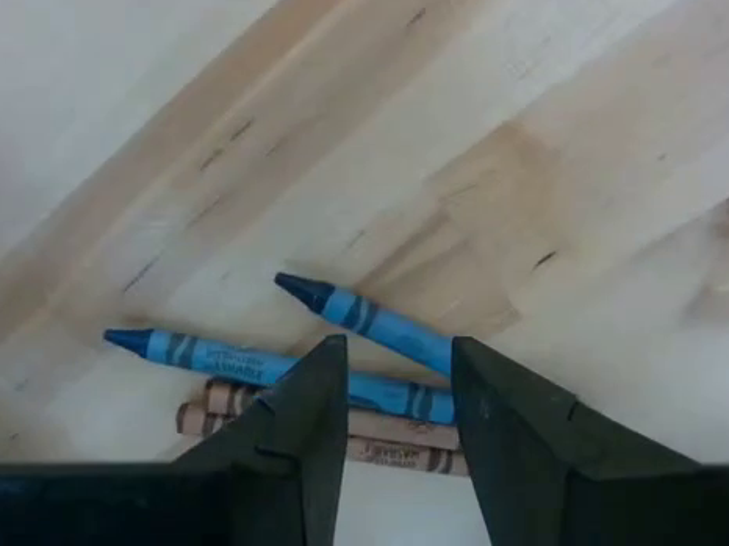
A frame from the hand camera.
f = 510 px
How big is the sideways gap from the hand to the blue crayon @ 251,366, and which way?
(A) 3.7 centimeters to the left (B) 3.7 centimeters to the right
(A)

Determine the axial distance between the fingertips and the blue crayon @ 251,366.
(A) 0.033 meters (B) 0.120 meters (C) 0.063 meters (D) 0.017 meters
(D)

